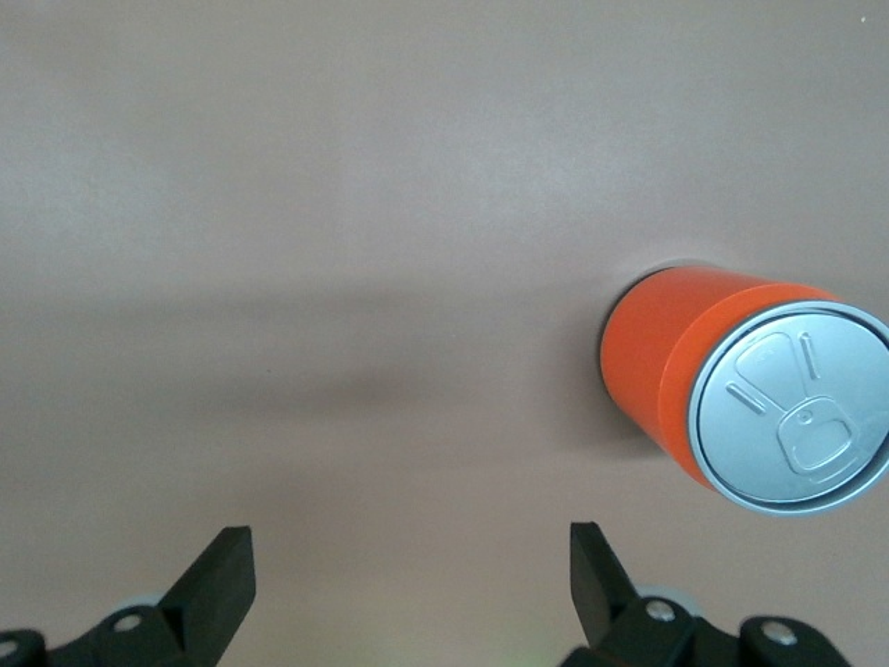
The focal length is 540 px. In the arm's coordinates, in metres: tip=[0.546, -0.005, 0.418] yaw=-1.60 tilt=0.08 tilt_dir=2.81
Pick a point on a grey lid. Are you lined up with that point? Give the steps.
Grey lid: pixel (788, 410)
Going straight down, the gripper lands at: (443, 316)
Offset right in the picture ~ 0.253 m
Offset up in the picture ~ -0.041 m
Picture right, in the arm's axes = (cos(yaw), sin(yaw)) = (cos(-1.60), sin(-1.60)) = (-0.029, -1.000)
Picture up, in the arm's axes = (-sin(yaw), cos(yaw)) = (1.000, -0.029)
Move = offset right * picture right + offset up * picture up = 0.253 * (-0.029, -1.000) + (-0.041) * (1.000, -0.029) = (-0.048, -0.252) m
New position = tip + move = (0.546, -0.005) + (-0.048, -0.252) = (0.498, -0.257) m
Length of the move = sqrt((-0.048)**2 + (-0.252)**2) = 0.257 m
Lined up (within 0.02 m)? 0.257 >= 0.02, so no
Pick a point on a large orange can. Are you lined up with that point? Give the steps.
Large orange can: pixel (754, 375)
Going straight down, the gripper lands at: (443, 316)
Offset right in the picture ~ 0.228 m
Offset up in the picture ~ -0.014 m
Picture right, in the arm's axes = (cos(yaw), sin(yaw)) = (cos(-1.60), sin(-1.60)) = (-0.029, -1.000)
Picture up, in the arm's axes = (-sin(yaw), cos(yaw)) = (1.000, -0.029)
Move = offset right * picture right + offset up * picture up = 0.228 * (-0.029, -1.000) + (-0.014) * (1.000, -0.029) = (-0.021, -0.228) m
New position = tip + move = (0.546, -0.005) + (-0.021, -0.228) = (0.525, -0.233) m
Length of the move = sqrt((-0.021)**2 + (-0.228)**2) = 0.229 m
Lined up (within 0.02 m)? 0.229 >= 0.02, so no
